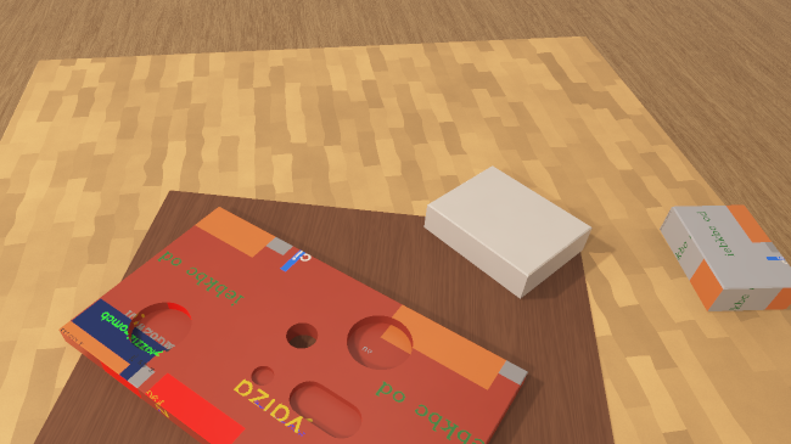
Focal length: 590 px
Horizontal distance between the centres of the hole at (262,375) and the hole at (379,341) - 6 centimetres
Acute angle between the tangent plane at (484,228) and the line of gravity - 90°
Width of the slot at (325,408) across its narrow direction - 2 centimetres
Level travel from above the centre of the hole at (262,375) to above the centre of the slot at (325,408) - 4 centimetres
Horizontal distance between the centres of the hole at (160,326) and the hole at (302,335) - 8 centimetres
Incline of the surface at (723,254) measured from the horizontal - 0°
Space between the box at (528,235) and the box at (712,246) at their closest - 6 centimetres
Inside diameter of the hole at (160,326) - 3 centimetres
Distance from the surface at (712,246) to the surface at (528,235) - 11 centimetres
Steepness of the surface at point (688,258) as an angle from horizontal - 90°
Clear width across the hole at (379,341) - 4 centimetres
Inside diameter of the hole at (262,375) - 1 centimetre
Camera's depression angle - 43°
